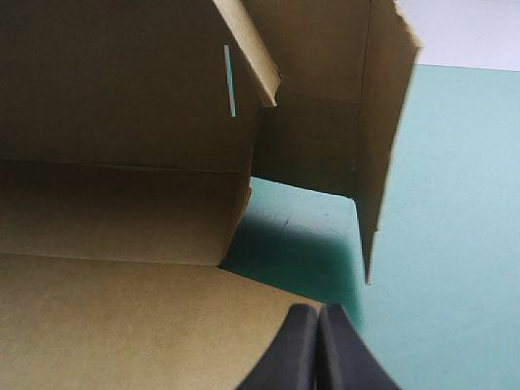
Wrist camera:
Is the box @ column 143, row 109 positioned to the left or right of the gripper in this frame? left
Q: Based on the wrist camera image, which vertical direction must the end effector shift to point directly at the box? up
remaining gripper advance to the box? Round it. 28 centimeters
